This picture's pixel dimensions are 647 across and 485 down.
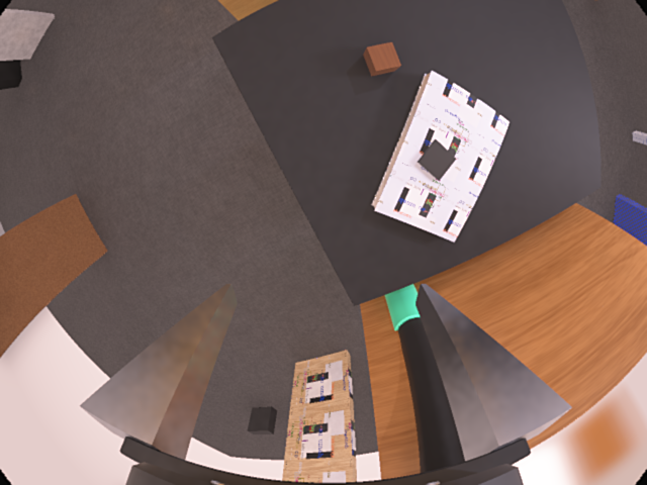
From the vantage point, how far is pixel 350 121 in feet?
1.145

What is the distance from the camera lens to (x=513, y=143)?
1.122 ft

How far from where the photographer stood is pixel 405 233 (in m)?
0.433

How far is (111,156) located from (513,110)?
179.1cm

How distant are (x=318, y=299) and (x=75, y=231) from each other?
1.757 metres

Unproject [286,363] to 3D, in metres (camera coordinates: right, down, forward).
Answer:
(-0.285, 0.932, 1.725)

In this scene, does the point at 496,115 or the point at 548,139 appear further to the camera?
the point at 548,139

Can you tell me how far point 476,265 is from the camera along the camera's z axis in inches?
21.90

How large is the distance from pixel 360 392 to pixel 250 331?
1.177 metres

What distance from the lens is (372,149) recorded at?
0.367 meters

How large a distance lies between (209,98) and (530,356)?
1407 millimetres

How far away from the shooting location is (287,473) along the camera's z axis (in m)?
0.933

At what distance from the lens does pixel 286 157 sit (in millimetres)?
377

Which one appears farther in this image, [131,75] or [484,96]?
[131,75]

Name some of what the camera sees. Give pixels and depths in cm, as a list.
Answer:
- book (461,138): 32.4 cm
- block (381,59): 27.0 cm
- tile (437,160): 33.6 cm

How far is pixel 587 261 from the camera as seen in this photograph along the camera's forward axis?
339mm

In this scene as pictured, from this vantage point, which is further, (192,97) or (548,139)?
(192,97)

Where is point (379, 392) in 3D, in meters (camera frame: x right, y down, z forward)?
(0.108, 0.289, 0.403)
